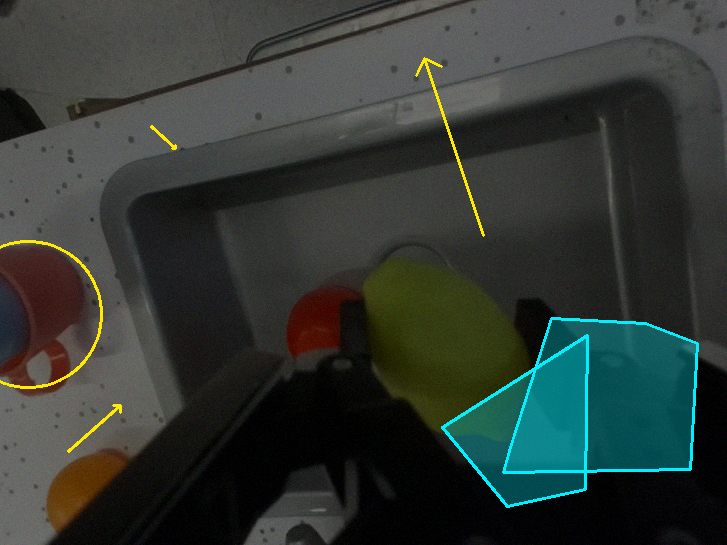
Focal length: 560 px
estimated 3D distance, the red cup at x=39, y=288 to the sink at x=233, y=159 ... 10.7 cm
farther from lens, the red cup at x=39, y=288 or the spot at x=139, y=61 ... The spot at x=139, y=61
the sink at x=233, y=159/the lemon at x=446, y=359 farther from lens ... The sink
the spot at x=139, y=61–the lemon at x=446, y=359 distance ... 84.0 cm
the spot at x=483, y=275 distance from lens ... 29.3 cm
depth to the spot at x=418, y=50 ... 20.6 cm
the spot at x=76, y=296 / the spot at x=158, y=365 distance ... 5.2 cm
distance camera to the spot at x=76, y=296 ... 27.1 cm
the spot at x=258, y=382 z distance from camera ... 11.0 cm
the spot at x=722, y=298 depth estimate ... 20.0 cm
